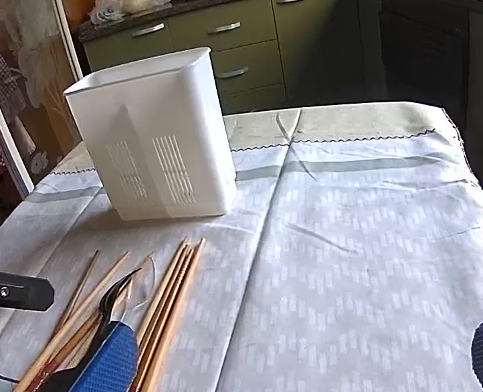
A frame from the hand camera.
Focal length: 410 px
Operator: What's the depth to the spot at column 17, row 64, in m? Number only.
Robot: 1.118
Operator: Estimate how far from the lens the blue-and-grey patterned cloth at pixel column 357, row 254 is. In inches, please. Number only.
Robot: 12.9
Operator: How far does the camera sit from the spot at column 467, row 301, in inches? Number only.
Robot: 10.2
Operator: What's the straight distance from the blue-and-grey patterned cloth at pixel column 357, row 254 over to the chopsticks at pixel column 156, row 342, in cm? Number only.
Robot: 17.5
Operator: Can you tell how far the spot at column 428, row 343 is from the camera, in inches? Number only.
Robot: 9.5
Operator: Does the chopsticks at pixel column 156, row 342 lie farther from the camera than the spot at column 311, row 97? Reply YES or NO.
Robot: NO
